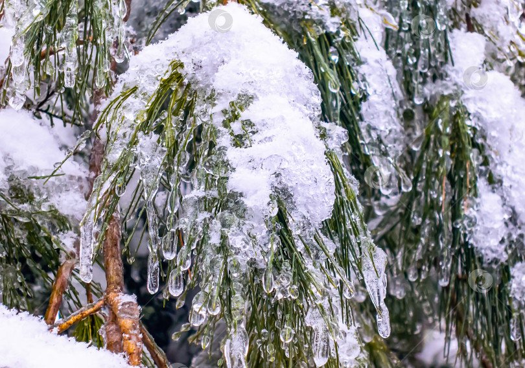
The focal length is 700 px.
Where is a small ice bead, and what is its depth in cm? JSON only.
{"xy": [153, 273], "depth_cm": 32.6}
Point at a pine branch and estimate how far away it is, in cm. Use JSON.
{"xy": [59, 290], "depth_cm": 37.0}
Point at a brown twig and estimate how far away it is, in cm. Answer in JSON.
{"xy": [118, 305], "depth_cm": 34.3}
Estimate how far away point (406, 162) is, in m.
0.53
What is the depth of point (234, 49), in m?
0.33
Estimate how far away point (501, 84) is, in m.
0.50
